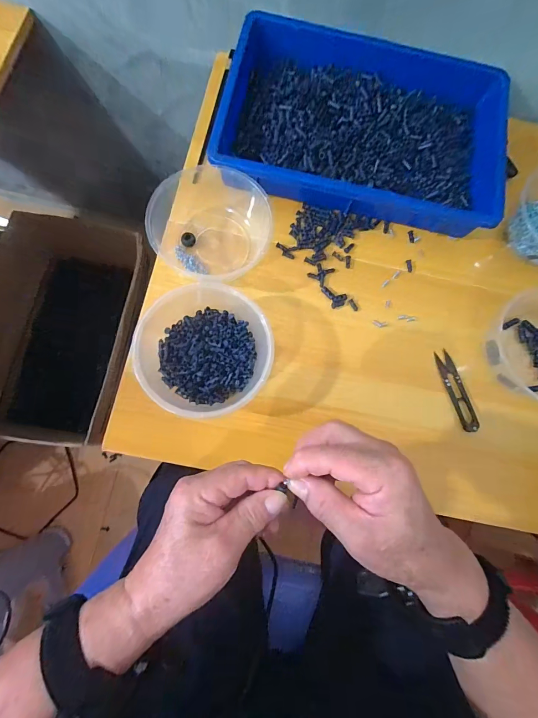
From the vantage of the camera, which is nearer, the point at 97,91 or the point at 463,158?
the point at 463,158

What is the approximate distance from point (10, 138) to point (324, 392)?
97.6 centimetres

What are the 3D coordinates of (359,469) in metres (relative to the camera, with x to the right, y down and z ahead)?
(0.060, 0.073, 0.227)

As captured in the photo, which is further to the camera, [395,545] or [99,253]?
[99,253]

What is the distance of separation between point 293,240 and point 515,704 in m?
0.47

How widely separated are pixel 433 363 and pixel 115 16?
677 millimetres

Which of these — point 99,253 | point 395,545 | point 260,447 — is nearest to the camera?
point 395,545

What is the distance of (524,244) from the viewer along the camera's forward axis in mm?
452

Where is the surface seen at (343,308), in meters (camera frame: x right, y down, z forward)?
(0.096, -0.064, 0.439)

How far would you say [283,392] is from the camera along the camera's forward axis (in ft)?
1.37

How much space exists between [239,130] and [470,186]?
321 mm

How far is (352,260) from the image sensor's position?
45.5 centimetres

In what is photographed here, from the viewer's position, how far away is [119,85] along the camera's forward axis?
1.989 ft

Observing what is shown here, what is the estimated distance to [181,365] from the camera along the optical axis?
389 millimetres

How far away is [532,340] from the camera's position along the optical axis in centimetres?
43.7

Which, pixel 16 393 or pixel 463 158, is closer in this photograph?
pixel 463 158

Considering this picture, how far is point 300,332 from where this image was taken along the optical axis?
432 mm

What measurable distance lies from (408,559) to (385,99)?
560 mm

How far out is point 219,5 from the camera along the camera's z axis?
0.49 meters

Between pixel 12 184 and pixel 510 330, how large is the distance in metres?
1.20

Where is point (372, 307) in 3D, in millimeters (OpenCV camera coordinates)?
(133, -66, 440)

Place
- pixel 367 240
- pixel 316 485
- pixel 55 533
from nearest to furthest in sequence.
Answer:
pixel 316 485
pixel 367 240
pixel 55 533

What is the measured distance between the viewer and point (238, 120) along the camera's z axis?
46.4 centimetres
